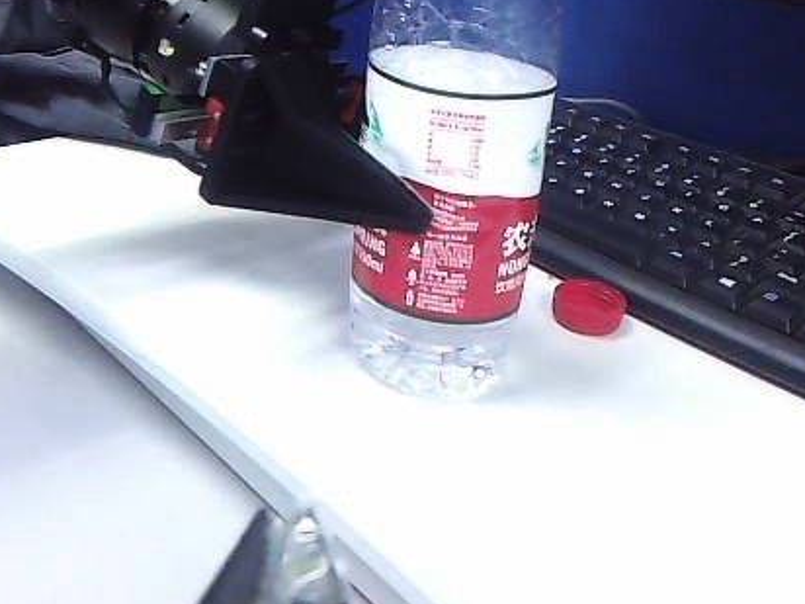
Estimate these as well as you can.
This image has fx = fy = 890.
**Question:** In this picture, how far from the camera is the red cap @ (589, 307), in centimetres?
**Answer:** 40.4cm

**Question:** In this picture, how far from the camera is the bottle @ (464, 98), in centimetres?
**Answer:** 29.8cm

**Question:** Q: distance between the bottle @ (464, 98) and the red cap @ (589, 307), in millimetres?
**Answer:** 152mm

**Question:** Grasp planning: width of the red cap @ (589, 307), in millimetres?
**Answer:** 32mm

